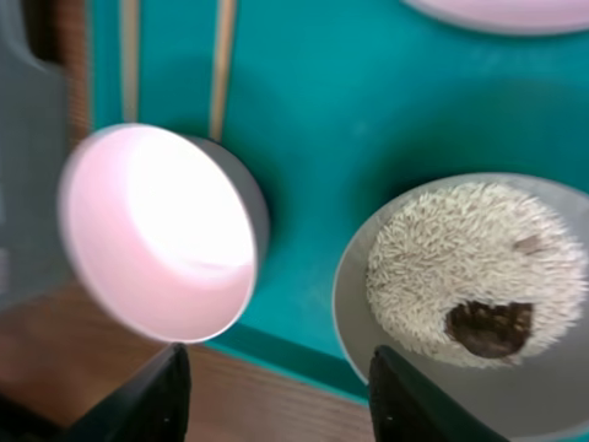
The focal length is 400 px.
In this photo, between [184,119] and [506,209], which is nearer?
[506,209]

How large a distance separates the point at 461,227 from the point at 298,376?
0.423ft

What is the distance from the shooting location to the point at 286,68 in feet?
0.672

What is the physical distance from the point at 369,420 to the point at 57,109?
28.7cm

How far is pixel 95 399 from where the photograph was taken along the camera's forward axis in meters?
0.348

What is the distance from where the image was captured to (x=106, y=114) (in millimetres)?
241

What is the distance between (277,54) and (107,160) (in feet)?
0.350

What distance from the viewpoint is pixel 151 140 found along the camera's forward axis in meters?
0.200

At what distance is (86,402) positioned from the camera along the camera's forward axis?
354 millimetres

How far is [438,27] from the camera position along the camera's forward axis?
0.178 m

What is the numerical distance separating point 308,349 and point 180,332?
0.263 feet

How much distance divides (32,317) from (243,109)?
28.2 cm

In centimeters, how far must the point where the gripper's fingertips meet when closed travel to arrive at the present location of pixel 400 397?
3.3

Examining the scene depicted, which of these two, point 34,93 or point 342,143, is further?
point 34,93

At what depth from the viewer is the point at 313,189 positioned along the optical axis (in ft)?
0.721

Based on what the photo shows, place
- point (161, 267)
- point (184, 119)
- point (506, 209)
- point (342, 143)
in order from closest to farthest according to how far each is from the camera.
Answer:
point (506, 209), point (342, 143), point (184, 119), point (161, 267)

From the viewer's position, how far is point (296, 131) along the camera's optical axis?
0.699 ft

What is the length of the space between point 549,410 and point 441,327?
0.054m

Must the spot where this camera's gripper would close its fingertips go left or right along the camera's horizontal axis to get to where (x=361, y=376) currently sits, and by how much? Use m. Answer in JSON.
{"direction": "right", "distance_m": 0.035}

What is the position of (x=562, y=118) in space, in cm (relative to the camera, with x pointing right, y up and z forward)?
(11.5, 4.4, 17.4)

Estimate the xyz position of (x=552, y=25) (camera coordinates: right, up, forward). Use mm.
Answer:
(98, 74, 154)

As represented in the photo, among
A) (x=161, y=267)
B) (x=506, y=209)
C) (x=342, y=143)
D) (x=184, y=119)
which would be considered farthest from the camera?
(x=161, y=267)

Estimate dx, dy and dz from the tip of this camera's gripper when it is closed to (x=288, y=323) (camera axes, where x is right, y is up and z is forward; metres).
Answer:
(0.001, -0.030, 0.156)

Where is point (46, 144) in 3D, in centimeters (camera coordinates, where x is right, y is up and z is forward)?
(-16.4, 5.1, 25.4)

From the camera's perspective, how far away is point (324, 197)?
219 mm

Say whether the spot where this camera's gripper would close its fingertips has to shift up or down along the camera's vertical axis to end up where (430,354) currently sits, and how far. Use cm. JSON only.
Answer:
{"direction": "down", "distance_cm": 3.5}

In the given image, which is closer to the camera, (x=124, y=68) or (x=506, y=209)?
(x=506, y=209)
